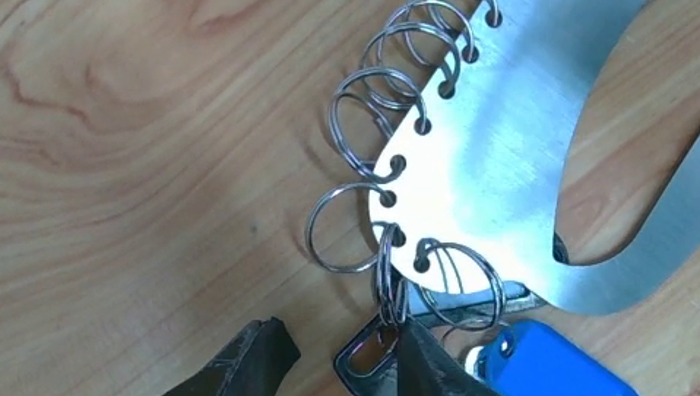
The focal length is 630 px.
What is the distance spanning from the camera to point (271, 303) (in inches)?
5.95

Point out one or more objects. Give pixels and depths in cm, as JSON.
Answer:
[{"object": "small dark-headed key", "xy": [368, 361], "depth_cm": 15.3}]

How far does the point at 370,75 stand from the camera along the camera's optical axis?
15.3 cm

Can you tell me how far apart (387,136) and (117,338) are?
0.081 metres

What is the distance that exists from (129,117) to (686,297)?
146mm

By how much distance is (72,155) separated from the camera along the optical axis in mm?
146

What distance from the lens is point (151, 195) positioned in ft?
0.487

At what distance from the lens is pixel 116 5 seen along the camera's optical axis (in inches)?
5.82

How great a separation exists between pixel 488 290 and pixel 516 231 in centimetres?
1.6

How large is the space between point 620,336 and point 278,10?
118 millimetres

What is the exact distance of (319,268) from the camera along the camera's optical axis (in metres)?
0.153

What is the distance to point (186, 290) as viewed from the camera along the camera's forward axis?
0.489 ft

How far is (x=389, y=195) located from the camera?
0.153m

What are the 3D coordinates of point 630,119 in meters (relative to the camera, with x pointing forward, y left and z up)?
(0.161, -0.070, 0.019)

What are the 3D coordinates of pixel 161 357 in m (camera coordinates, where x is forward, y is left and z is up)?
(0.148, 0.045, -0.038)
